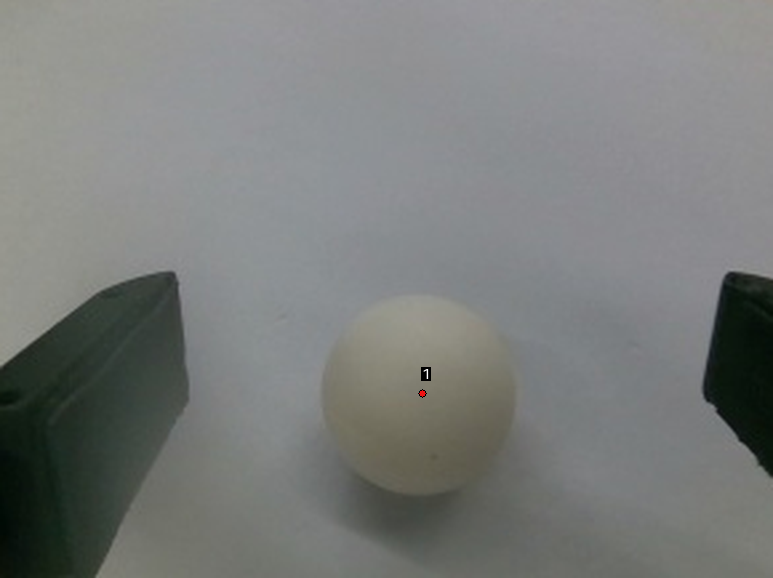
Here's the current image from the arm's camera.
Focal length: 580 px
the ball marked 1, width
Roughly 39 millimeters.
